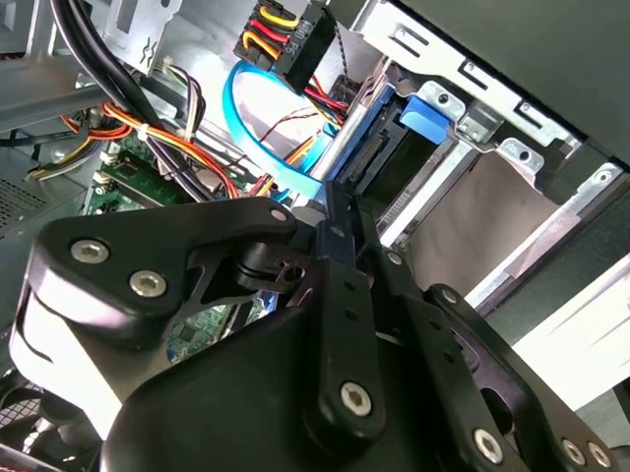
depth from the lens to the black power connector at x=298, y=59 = 11.8 centimeters
